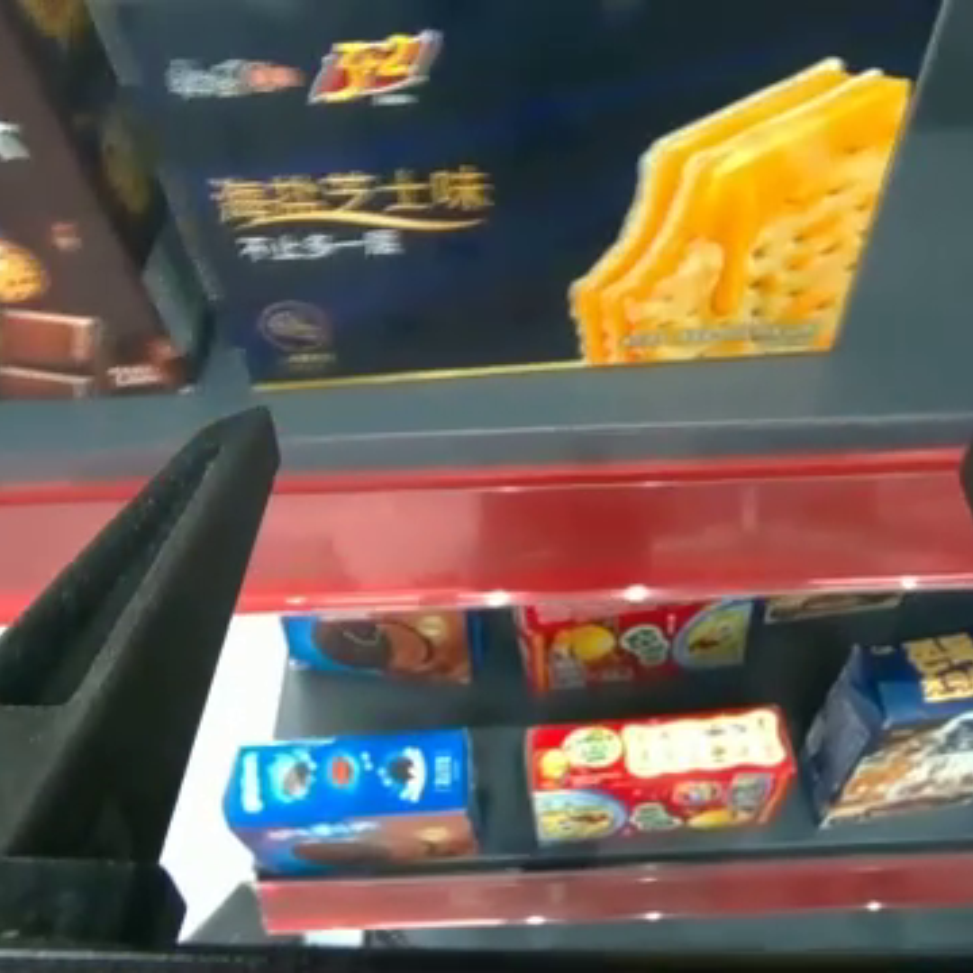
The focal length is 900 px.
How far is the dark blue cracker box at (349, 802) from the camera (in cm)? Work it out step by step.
Real span: about 12.9 cm
Edges: (225, 811), (470, 795)
Apparent span = sqrt((470 - 225)^2 + (811 - 795)^2) = 246 px
Depth = focal length * real span / apparent span = 900 * 12.9 / 246 = 47.2 cm
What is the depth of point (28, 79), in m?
0.15
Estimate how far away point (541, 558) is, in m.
0.21
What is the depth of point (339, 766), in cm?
47.3
